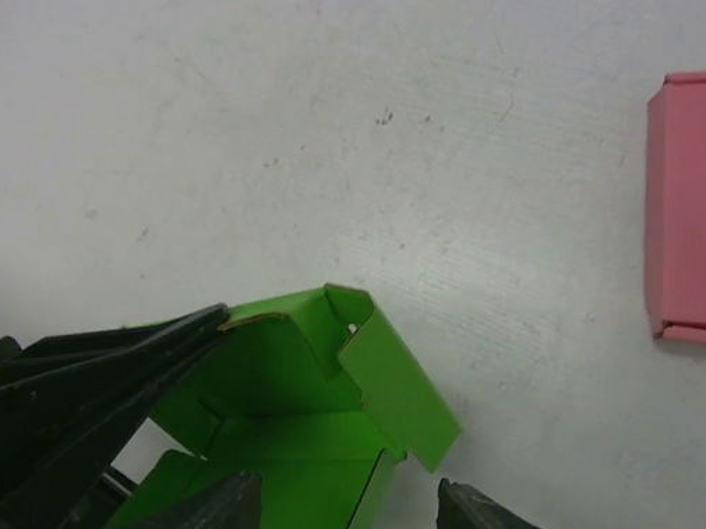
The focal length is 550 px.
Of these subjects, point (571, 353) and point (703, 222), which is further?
point (571, 353)

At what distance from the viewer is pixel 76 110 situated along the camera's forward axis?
410 millimetres

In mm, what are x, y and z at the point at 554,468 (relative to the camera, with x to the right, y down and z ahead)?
(95, 96, 259)

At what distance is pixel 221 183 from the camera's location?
353 millimetres

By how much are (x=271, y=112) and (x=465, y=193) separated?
0.138m

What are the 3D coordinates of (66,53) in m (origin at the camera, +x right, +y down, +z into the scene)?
(-0.227, -0.166, 0.428)

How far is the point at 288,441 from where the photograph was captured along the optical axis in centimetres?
23.8

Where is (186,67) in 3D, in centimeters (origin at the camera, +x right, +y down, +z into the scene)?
(-11.8, -13.9, 38.5)

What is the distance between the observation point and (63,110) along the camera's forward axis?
0.414 meters

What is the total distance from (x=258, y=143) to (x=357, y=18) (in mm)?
101

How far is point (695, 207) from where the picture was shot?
0.796 ft

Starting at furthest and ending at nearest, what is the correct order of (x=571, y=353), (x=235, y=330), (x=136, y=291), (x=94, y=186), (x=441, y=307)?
1. (x=94, y=186)
2. (x=136, y=291)
3. (x=441, y=307)
4. (x=571, y=353)
5. (x=235, y=330)

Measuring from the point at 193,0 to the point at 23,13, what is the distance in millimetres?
173

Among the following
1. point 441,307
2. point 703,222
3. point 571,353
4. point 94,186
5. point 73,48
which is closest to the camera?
point 703,222

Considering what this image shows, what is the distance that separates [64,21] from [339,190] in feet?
0.961

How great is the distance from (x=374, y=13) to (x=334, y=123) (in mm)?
77

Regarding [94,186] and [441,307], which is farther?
[94,186]

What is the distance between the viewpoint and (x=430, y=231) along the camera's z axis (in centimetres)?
30.4

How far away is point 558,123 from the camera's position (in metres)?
0.295

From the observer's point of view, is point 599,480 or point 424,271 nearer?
point 599,480

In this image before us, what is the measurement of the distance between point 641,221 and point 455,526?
22.0 cm

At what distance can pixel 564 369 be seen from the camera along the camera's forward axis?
26.7cm

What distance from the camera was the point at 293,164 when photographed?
0.340 metres
